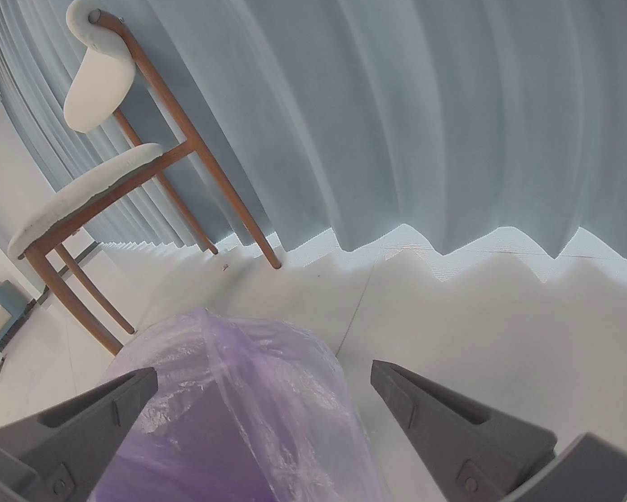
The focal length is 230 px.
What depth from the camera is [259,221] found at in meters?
0.66

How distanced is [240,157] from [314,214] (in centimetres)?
24.9

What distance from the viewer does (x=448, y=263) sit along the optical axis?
0.49m

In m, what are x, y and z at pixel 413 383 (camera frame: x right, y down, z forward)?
(0.038, 0.047, 0.077)

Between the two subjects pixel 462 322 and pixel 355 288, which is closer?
pixel 462 322

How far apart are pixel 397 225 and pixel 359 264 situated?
0.13 m

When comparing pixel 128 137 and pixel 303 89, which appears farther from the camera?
pixel 128 137

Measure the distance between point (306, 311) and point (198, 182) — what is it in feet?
1.80

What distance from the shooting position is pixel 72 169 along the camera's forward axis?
2.813ft

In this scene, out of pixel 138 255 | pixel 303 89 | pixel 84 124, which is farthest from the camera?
pixel 138 255

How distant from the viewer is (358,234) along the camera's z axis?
55.3cm

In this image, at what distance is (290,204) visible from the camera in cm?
60.9

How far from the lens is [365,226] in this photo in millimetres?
545

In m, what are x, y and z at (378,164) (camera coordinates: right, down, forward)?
(0.135, -0.174, 0.465)

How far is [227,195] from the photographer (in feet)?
1.81

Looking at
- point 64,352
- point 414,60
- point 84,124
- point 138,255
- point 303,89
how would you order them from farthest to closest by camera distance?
point 138,255
point 64,352
point 84,124
point 303,89
point 414,60

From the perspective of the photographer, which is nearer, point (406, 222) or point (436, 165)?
point (436, 165)

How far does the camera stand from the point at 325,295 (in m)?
0.54

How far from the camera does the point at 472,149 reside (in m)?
0.34

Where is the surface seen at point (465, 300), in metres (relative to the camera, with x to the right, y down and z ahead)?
(0.288, 0.090, 0.407)

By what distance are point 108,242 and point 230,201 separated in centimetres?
248.3

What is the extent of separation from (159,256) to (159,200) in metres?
0.49

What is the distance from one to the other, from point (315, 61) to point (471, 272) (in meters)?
0.49
